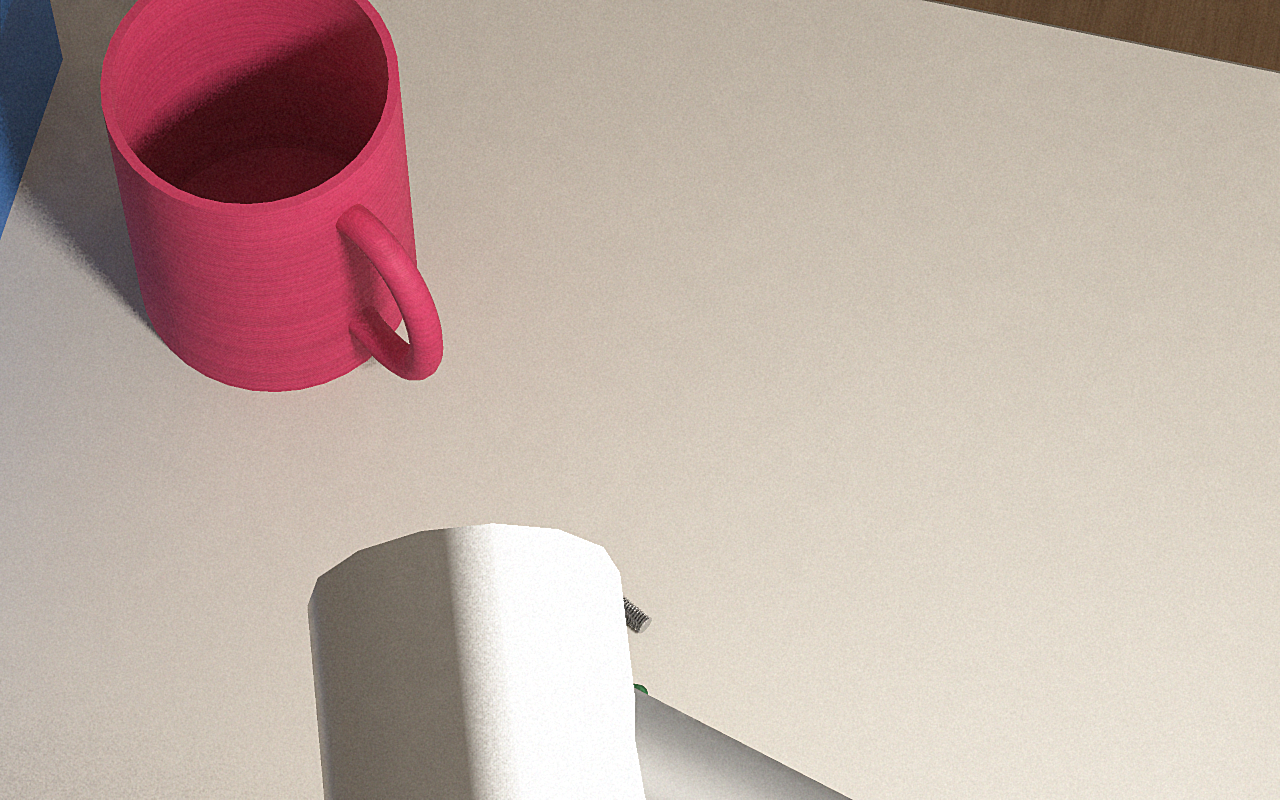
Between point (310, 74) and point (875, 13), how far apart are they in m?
0.187

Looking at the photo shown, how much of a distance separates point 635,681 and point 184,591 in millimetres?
136

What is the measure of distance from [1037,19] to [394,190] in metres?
0.923

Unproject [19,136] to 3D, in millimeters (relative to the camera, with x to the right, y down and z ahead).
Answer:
(-189, -80, 1472)

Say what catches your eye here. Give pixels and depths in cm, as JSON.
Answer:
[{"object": "mug", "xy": [264, 140], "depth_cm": 148.1}]

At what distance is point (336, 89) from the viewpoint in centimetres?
144.2

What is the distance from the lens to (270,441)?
4.747 feet

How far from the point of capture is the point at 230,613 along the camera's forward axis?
1423mm

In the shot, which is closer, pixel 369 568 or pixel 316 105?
pixel 369 568

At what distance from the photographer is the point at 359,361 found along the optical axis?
4.774 ft

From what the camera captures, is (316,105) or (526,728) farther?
(316,105)

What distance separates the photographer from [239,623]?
4.662ft

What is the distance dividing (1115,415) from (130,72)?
12.26 inches

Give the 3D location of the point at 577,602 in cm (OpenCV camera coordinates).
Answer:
(-1.3, 4.3, 102.0)

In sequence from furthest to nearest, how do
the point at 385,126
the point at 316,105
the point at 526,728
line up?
the point at 316,105 > the point at 385,126 > the point at 526,728

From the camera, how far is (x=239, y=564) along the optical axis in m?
1.429

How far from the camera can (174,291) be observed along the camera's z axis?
4.636ft

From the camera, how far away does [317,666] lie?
1034mm
